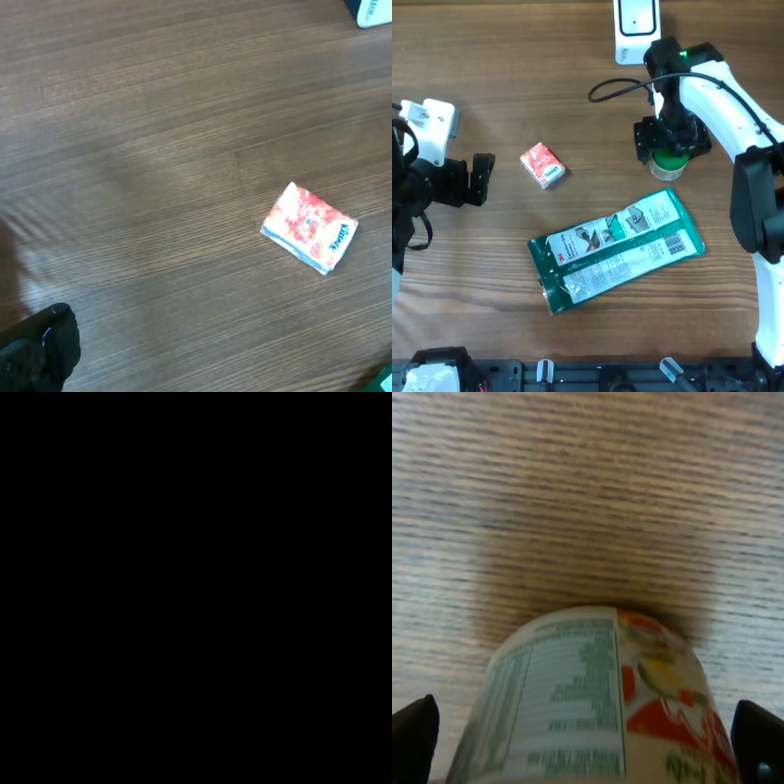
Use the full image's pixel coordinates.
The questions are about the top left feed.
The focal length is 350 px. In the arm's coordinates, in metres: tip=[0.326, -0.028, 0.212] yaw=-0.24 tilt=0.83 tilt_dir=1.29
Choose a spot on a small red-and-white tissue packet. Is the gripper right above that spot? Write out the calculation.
Small red-and-white tissue packet: at (308, 227)
Spot straight below the gripper: (234, 330)
Offset right in the image: about 0.064 m
Offset up in the image: about 0.088 m
Image right, in the arm's axes = (cos(yaw), sin(yaw)) = (cos(-0.24), sin(-0.24)) = (0.971, -0.238)
Image up, in the arm's axes = (-sin(yaw), cos(yaw)) = (0.238, 0.971)
Move = offset right * image right + offset up * image up = 0.064 * (0.971, -0.238) + 0.088 * (0.238, 0.971) = (0.083, 0.070) m
New position = tip + move = (0.326, -0.028) + (0.083, 0.070) = (0.409, 0.042) m
Length of the move = sqrt(0.083^2 + 0.070^2) = 0.109 m
Lined up (within 0.02 m)? 0.109 >= 0.02, so no
